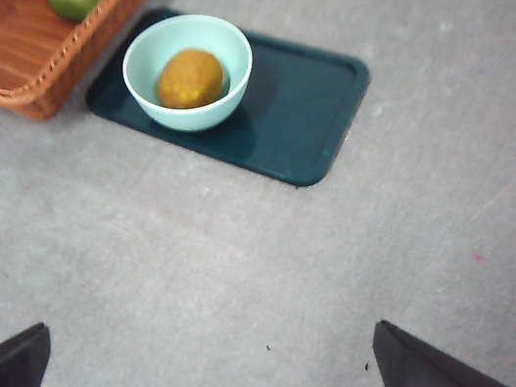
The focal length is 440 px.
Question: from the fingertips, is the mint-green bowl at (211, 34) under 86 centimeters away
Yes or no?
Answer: Yes.

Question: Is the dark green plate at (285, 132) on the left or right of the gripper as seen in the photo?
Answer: Right.

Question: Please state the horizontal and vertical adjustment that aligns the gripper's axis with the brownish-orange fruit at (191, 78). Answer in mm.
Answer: Left 19 millimeters, up 54 millimeters.

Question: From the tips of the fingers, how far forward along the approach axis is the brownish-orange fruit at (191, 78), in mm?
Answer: Roughly 332 millimeters.

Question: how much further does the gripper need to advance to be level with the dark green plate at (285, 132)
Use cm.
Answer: Roughly 33.5 centimeters.

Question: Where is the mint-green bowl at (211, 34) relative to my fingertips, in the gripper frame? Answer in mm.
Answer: Left 1 millimeter, up 94 millimeters, forward 376 millimeters.

